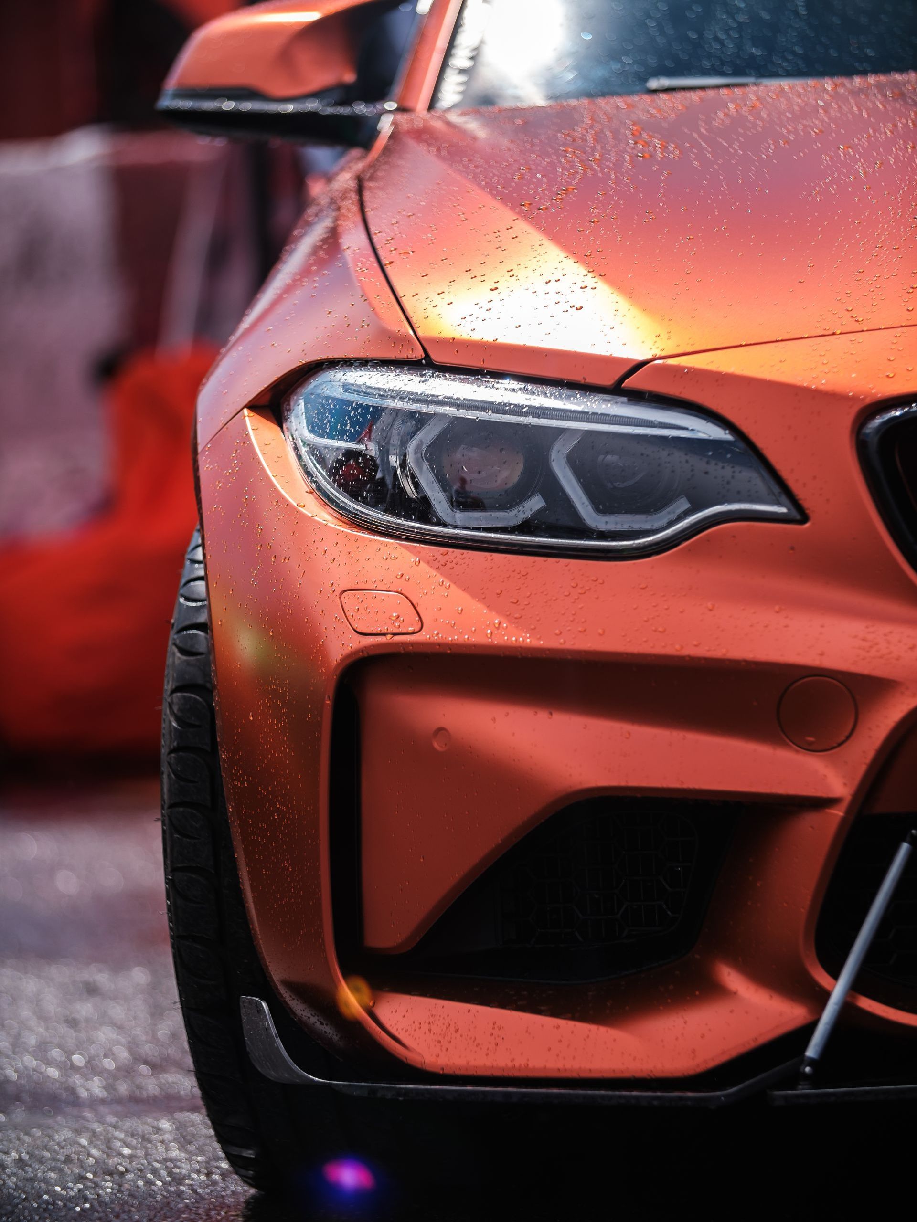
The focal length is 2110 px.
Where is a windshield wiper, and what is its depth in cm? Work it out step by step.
Position in the image: (697, 82)
Edges: (647, 84), (763, 81)
Span in the image = √((763 - 647)² + (84 - 81)²) = 116 px
Actual span ≈ 12.9 cm
Depth = focal length · actual span / span in the image = 2110 · 12.9 / 116 = 234.6 cm
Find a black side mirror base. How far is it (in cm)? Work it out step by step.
Position in the image: (274, 116)
Edges: (156, 107), (394, 109)
Span in the image = √((394 - 156)² + (109 - 107)²) = 238 px
Actual span ≈ 26.4 cm
Depth = focal length · actual span / span in the image = 2110 · 26.4 / 238 = 234.1 cm
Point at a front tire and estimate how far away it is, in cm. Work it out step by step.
Position in the image: (220, 924)
Edges: (196, 533), (264, 1188)
Span in the image = √((264 - 196)² + (1188 - 533)²) = 659 px
Actual span ≈ 57.6 cm
Depth = focal length · actual span / span in the image = 2110 · 57.6 / 659 = 184.4 cm
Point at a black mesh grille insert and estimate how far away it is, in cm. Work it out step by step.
Position in the image: (586, 893)
Edges: (402, 962), (728, 837)
Span in the image = √((728 - 402)² + (962 - 837)²) = 349 px
Actual span ≈ 28.5 cm
Depth = focal length · actual span / span in the image = 2110 · 28.5 / 349 = 172.3 cm
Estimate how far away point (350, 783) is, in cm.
169.4
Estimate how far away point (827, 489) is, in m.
1.640
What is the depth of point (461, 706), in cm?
165.6
